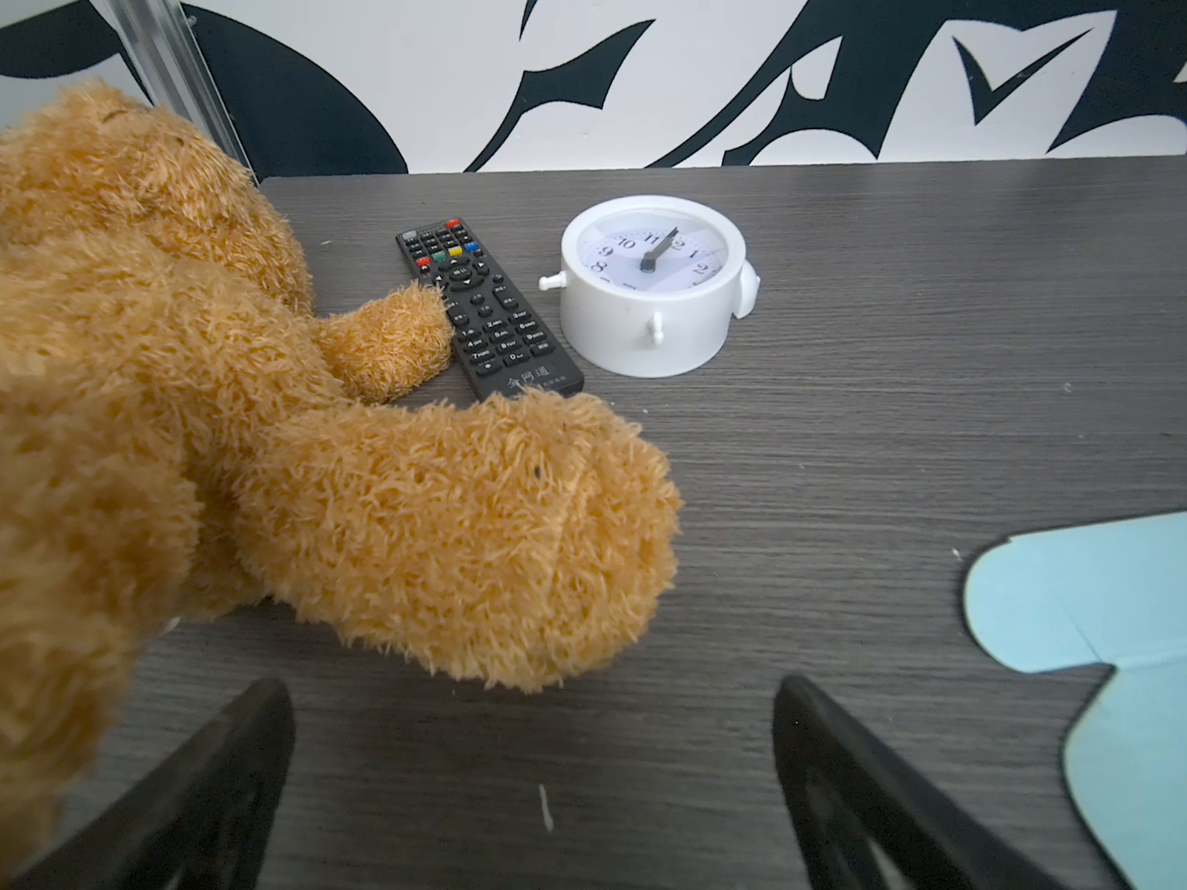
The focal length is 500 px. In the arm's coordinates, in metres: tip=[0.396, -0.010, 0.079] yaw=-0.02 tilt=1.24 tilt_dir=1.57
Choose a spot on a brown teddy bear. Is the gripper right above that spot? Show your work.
Brown teddy bear: pixel (104, 463)
Spot straight below the gripper: (535, 789)
Gap right in the image ≈ -0.070 m
Gap up in the image ≈ 0.027 m
Image right, in the arm's axes = (cos(yaw), sin(yaw)) = (cos(-0.02), sin(-0.02)) = (1.000, -0.020)
Image up, in the arm's axes = (-sin(yaw), cos(yaw)) = (0.020, 1.000)
Move = gap right × image right + gap up × image up = -0.070 × (1.000, -0.020) + 0.027 × (0.020, 1.000) = (-0.069, 0.028) m
Goal = tip + move = (0.396, -0.010) + (-0.069, 0.028) = (0.327, 0.018) m
Distance to move = √((-0.069)² + 0.028²) = 0.074 m
Lined up (within 0.02 m)? 0.074 ≥ 0.02, so no
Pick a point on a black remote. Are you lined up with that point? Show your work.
Black remote: pixel (490, 308)
Spot straight below the gripper: (535, 789)
Gap right in the image ≈ -0.017 m
Gap up in the image ≈ 0.186 m
Image right, in the arm's axes = (cos(yaw), sin(yaw)) = (cos(-0.02), sin(-0.02)) = (1.000, -0.020)
Image up, in the arm's axes = (-sin(yaw), cos(yaw)) = (0.020, 1.000)
Move = gap right × image right + gap up × image up = -0.017 × (1.000, -0.020) + 0.186 × (0.020, 1.000) = (-0.013, 0.186) m
Goal = tip + move = (0.396, -0.010) + (-0.013, 0.186) = (0.383, 0.176) m
Distance to move = √((-0.013)² + 0.186²) = 0.186 m
Lined up (within 0.02 m)? 0.186 ≥ 0.02, so no
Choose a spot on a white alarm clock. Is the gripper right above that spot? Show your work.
White alarm clock: pixel (653, 285)
Spot straight below the gripper: (535, 789)
Gap right in the image ≈ 0.061 m
Gap up in the image ≈ 0.174 m
Image right, in the arm's axes = (cos(yaw), sin(yaw)) = (cos(-0.02), sin(-0.02)) = (1.000, -0.020)
Image up, in the arm's axes = (-sin(yaw), cos(yaw)) = (0.020, 1.000)
Move = gap right × image right + gap up × image up = 0.061 × (1.000, -0.020) + 0.174 × (0.020, 1.000) = (0.064, 0.173) m
Goal = tip + move = (0.396, -0.010) + (0.064, 0.173) = (0.460, 0.163) m
Distance to move = √(0.064² + 0.173²) = 0.184 m
Lined up (within 0.02 m)? 0.184 ≥ 0.02, so no
